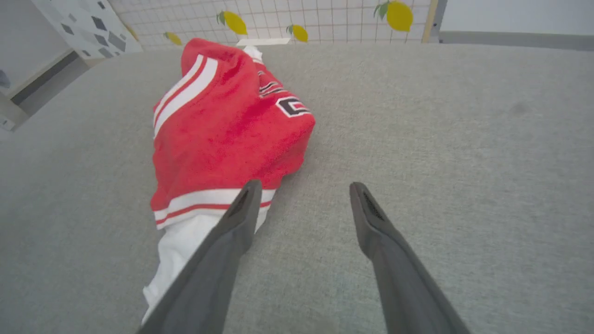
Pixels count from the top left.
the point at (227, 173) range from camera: 162 millimetres.
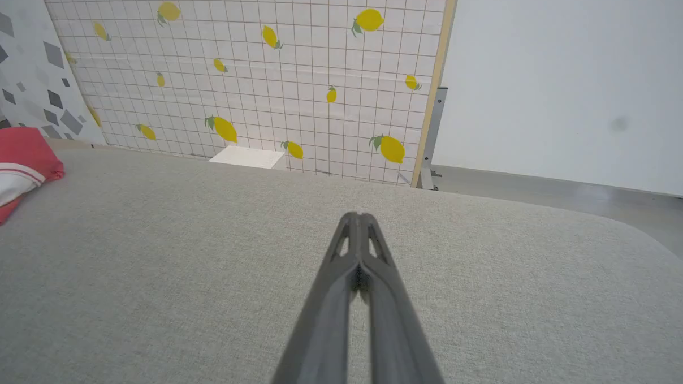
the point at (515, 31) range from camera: 828 millimetres.
